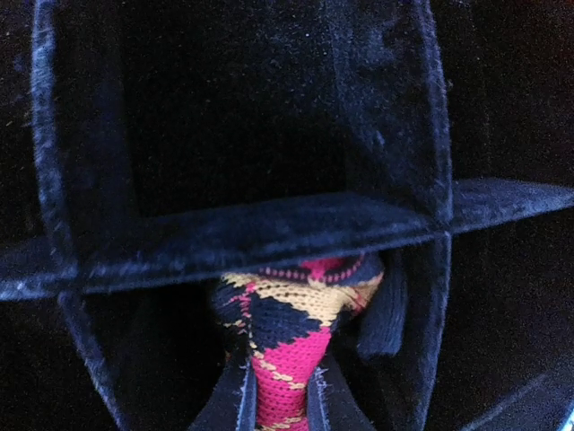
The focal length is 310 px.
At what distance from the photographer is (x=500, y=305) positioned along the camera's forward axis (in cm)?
11.9

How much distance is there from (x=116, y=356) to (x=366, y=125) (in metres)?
0.091

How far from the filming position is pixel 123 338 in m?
0.065

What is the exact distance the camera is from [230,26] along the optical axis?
0.301 feet

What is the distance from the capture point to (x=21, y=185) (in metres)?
0.087

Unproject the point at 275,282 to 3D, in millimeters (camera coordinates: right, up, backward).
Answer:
(-1, -15, -68)

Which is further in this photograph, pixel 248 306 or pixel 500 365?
pixel 500 365

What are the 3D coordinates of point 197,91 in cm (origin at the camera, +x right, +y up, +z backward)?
(-2.7, 4.1, -9.4)

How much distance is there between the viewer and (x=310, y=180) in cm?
10.7

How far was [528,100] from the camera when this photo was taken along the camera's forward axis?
0.294 ft

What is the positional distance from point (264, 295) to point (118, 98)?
0.073 meters

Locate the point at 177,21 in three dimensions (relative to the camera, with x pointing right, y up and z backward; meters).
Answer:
(-0.035, 0.067, -0.088)

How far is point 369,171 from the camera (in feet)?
0.291

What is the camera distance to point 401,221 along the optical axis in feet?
0.198

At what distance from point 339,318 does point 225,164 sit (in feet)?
0.199

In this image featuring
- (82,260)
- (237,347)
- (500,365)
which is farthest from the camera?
(500,365)

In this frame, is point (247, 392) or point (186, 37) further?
point (186, 37)

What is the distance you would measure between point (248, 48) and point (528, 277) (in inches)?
5.77

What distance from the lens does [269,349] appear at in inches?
2.63

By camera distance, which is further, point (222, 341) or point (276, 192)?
point (276, 192)

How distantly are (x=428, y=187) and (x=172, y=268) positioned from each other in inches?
2.12

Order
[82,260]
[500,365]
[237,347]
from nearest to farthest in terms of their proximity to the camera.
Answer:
[82,260] < [237,347] < [500,365]

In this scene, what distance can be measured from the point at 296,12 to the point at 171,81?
0.051 meters
